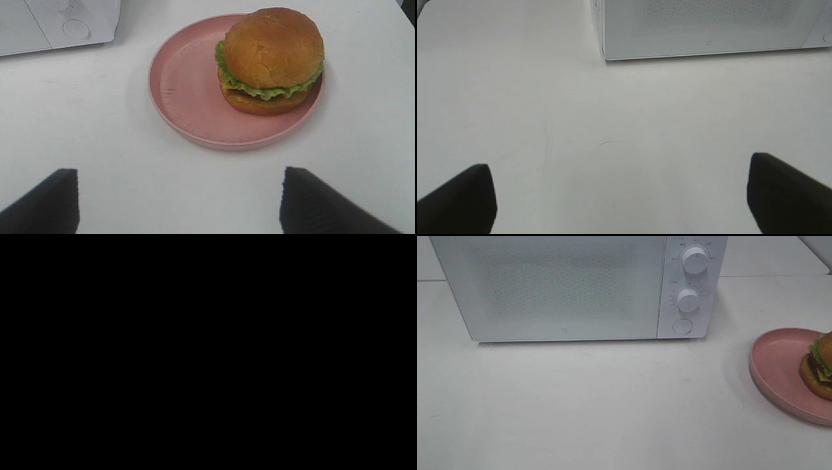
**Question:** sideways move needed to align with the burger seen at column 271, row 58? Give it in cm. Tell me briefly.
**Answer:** It's 9.3 centimetres right.

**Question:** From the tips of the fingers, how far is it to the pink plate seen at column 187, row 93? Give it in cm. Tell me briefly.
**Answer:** Around 33.7 centimetres to the pink plate seen at column 187, row 93.

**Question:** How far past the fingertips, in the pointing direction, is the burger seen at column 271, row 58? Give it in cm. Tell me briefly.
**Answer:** Still 24.1 centimetres.

